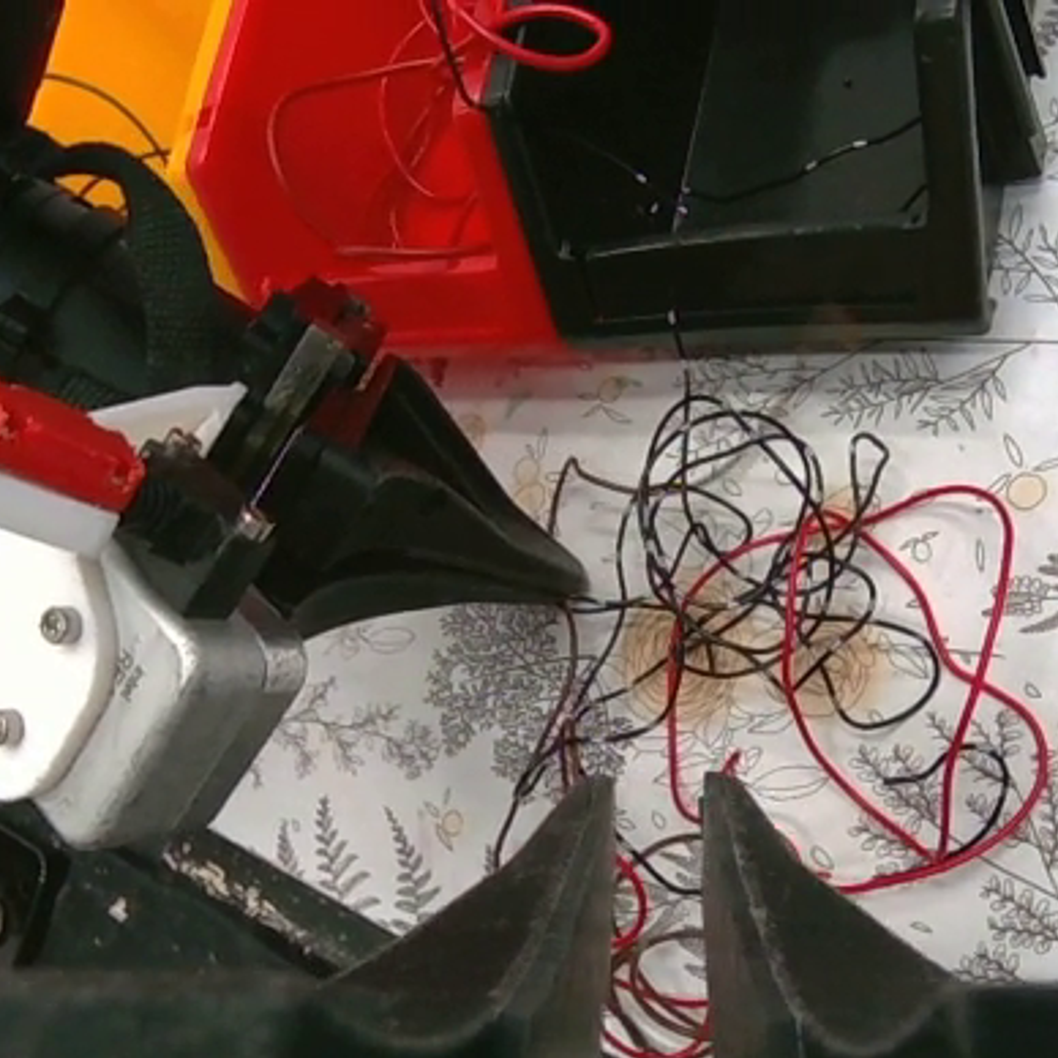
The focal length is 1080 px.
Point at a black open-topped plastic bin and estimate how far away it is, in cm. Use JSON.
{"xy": [693, 178], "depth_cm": 32.0}
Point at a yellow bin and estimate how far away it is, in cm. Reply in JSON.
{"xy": [129, 69], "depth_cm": 41.7}
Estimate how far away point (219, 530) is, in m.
0.153
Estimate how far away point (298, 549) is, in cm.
20.6
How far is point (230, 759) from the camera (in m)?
0.169
